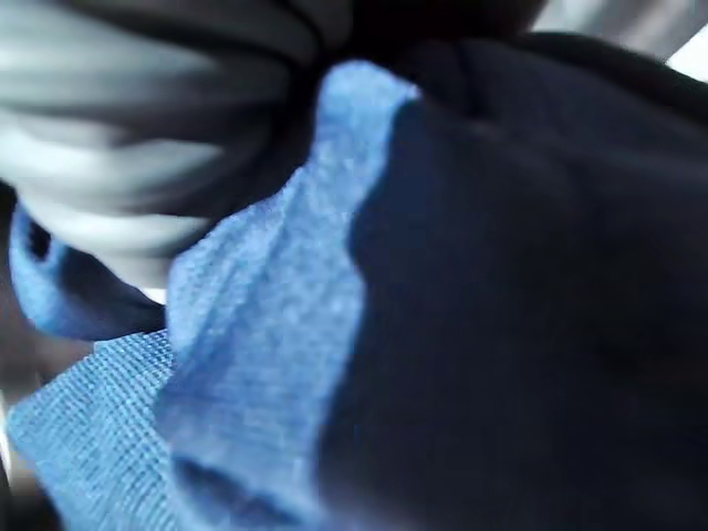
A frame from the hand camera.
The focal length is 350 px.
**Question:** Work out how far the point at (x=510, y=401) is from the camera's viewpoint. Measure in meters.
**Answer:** Approx. 0.049 m.

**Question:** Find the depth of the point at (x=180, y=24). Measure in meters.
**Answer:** Approx. 0.050 m.

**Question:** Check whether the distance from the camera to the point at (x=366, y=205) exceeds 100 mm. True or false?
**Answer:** False.

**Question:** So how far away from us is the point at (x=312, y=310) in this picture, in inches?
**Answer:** Approx. 2.2 in.

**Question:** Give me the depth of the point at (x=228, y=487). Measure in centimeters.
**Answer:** Approx. 5.1 cm.

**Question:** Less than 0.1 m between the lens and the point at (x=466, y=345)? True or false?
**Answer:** True.

